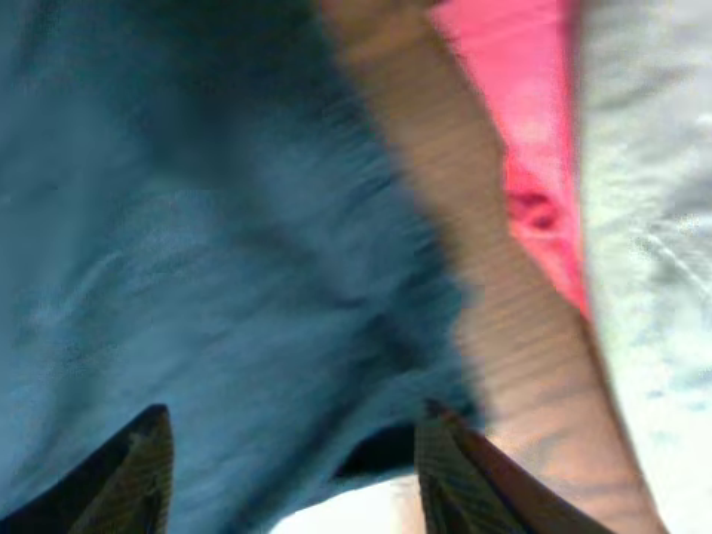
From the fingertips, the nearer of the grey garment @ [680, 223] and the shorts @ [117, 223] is the shorts.
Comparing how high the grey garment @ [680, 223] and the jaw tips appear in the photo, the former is higher.
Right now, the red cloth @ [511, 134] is 5 inches from the gripper tips.
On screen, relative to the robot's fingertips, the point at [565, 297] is higher.
